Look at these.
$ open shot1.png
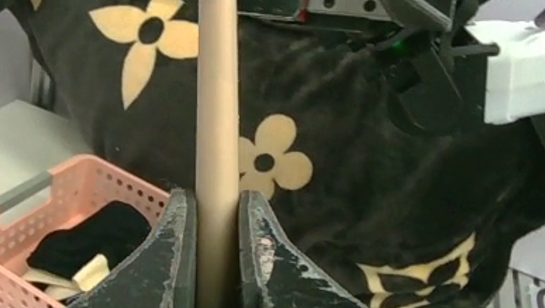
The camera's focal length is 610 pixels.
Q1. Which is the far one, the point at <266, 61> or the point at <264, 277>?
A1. the point at <266, 61>

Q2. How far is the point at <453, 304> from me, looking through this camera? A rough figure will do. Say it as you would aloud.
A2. seventy centimetres

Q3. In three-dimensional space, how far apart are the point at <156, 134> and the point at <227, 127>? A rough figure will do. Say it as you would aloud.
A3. fifty-seven centimetres

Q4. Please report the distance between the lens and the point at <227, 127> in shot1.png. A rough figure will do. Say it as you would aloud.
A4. fourteen centimetres

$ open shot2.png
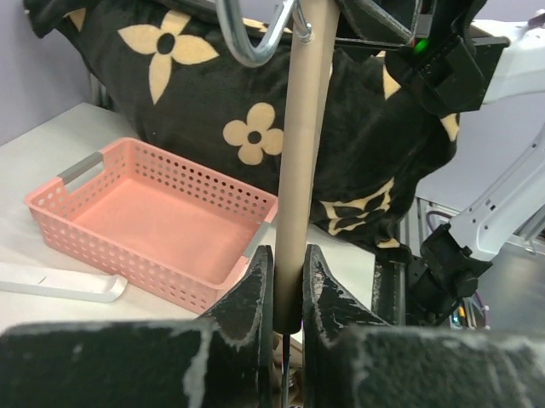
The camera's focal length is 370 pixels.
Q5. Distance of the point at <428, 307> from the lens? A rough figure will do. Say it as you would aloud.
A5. fifty-six centimetres

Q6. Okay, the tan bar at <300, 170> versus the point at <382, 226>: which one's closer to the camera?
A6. the tan bar at <300, 170>

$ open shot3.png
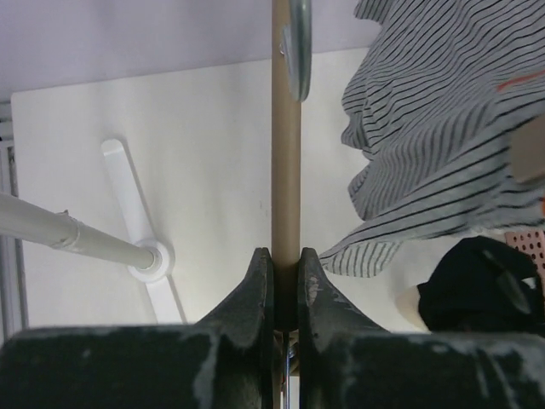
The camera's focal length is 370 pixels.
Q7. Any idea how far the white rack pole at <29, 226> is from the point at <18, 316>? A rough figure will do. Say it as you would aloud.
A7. thirty-six centimetres

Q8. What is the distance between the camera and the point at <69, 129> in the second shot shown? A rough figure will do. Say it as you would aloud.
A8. seventy-six centimetres

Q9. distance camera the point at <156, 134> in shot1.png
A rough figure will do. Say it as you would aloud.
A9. seventy centimetres

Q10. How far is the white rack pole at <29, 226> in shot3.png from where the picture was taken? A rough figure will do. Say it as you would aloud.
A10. twenty-two centimetres

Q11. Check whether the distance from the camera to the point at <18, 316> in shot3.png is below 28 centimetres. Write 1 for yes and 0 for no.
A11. 0

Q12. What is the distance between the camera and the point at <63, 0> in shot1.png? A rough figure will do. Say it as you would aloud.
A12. seventy-three centimetres

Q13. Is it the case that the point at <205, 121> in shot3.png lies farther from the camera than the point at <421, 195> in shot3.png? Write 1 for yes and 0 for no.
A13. 1

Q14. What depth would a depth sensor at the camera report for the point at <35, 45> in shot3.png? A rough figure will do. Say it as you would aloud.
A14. forty-eight centimetres

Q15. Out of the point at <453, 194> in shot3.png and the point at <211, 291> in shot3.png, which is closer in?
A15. the point at <453, 194> in shot3.png

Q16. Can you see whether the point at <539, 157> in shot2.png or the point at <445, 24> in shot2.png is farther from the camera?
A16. the point at <539, 157> in shot2.png

